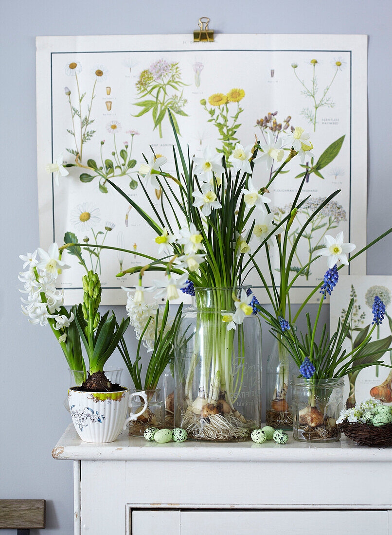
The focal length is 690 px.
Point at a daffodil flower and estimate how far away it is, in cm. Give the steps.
Position in the image: (336, 250)
Edges: (331, 268), (340, 232)
Apparent size = √((340 - 331)² + (268 - 232)²) = 37 px
Actual size ≈ 5.8 cm
Distance = focal length × actual size / apparent size = 690 × 5.8 / 37 = 108.2 cm
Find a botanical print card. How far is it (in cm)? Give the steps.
Position in the image: (205, 114)
Edges: (39, 154), (365, 125)
Apparent size = √((365 - 39)² + (154 - 125)²) = 327 px
Actual size ≈ 59.9 cm
Distance = focal length × actual size / apparent size = 690 × 59.9 / 327 = 126.4 cm
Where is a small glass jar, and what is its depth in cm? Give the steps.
Position in the image: (316, 409)
Edges: (314, 441), (318, 380)
Apparent size = √((318 - 314)² + (441 - 380)²) = 61 px
Actual size ≈ 9.5 cm
Distance = focal length × actual size / apparent size = 690 × 9.5 / 61 = 107.5 cm
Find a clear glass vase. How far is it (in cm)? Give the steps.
Position in the image: (217, 370)
Edges: (214, 288), (220, 440)
Apparent size = √((220 - 214)² + (440 - 288)²) = 152 px
Actual size ≈ 23.7 cm
Distance = focal length × actual size / apparent size = 690 × 23.7 / 152 = 107.6 cm
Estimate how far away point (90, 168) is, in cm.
126.4
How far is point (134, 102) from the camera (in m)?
1.263
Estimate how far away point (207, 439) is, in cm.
105.3
